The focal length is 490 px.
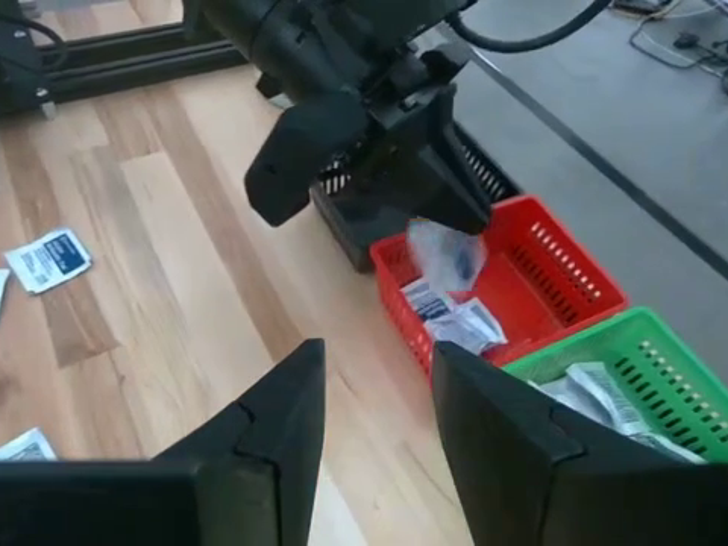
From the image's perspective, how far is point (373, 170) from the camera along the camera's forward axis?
10.20 inches

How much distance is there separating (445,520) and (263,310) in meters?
0.187

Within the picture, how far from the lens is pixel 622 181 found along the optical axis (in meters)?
1.904

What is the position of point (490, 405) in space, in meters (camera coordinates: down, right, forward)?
(0.020, 0.019, 0.076)

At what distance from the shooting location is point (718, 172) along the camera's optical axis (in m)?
2.022

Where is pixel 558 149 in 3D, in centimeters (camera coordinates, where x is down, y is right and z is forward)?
(-48.2, 75.6, 196.5)

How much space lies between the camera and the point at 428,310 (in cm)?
37.4

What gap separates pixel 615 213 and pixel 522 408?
1.936 metres

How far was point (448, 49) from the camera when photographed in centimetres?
29.2

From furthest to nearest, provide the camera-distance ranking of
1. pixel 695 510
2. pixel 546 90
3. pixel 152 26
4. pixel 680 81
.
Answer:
pixel 680 81 → pixel 546 90 → pixel 152 26 → pixel 695 510

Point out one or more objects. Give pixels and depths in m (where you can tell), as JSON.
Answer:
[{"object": "red bin", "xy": [537, 281], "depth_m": 0.409}, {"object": "black bin", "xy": [349, 228]}]

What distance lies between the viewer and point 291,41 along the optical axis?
0.243 meters

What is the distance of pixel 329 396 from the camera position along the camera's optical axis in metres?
0.336

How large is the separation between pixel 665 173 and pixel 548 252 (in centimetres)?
190.8

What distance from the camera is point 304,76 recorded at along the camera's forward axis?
0.247 meters

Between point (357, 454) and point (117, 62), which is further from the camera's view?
point (117, 62)

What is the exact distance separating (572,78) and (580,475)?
8.451 ft

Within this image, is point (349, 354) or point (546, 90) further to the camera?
point (546, 90)
